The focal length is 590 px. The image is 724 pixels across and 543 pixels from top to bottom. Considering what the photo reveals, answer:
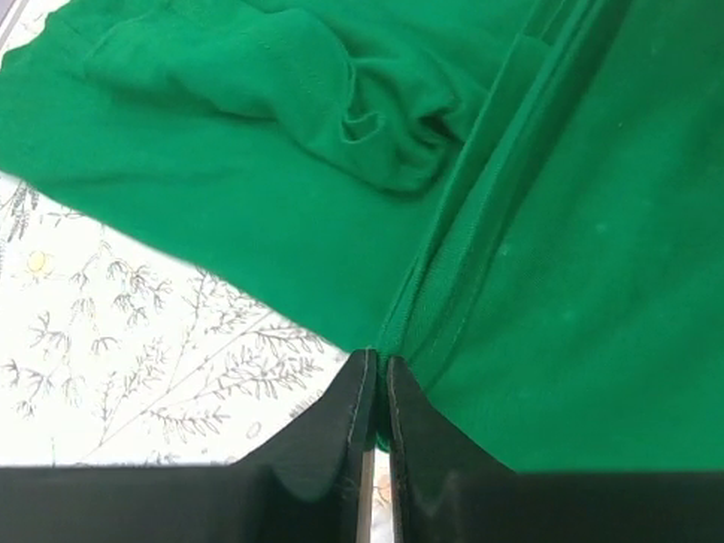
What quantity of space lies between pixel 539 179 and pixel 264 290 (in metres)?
0.12

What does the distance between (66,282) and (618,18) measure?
0.834 ft

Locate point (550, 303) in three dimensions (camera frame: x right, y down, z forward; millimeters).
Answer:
(60, 10, 184)

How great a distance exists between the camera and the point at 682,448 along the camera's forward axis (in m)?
0.17

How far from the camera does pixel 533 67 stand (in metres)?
0.19

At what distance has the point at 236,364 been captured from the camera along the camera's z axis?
0.800ft

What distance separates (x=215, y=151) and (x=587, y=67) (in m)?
0.15

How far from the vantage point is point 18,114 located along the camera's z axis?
273 mm

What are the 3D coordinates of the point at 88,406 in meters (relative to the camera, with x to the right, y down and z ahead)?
(-0.122, 0.060, 0.262)

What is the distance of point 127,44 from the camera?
0.821 feet

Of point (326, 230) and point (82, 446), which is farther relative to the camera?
point (82, 446)

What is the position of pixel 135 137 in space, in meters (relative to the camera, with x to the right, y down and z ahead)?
(-0.100, -0.059, 0.263)

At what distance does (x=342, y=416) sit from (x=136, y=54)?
0.21 m

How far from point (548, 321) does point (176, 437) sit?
16.0cm

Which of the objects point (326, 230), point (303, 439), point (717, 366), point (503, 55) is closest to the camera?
point (303, 439)

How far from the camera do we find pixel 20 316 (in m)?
0.28

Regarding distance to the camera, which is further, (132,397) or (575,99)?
(132,397)

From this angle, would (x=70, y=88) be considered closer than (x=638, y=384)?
No

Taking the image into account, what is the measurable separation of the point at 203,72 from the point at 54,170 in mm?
87

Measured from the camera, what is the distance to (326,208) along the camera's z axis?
234 mm

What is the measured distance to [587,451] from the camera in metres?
0.18

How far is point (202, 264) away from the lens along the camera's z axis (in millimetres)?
253

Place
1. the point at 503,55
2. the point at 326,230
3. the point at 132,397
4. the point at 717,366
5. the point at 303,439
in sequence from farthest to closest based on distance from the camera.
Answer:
the point at 132,397
the point at 326,230
the point at 503,55
the point at 717,366
the point at 303,439
